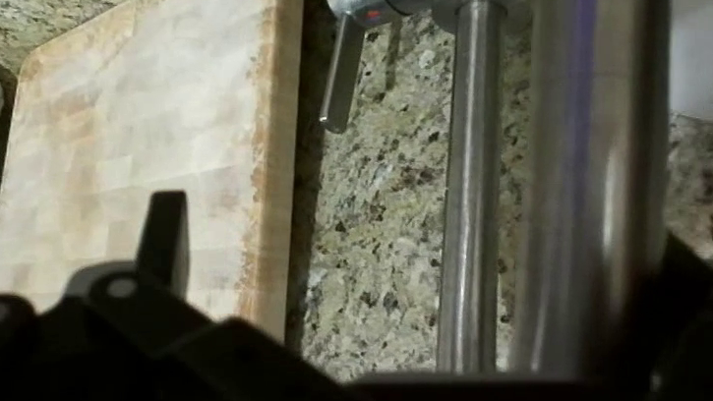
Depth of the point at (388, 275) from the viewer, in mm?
about 417 millimeters
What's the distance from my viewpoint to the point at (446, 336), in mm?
about 316 millimeters
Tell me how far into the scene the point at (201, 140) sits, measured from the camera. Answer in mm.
about 469 millimeters
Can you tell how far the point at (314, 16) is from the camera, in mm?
about 519 millimeters
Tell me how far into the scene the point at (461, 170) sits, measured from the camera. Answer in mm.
about 336 millimeters
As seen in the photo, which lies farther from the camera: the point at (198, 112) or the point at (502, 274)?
the point at (198, 112)
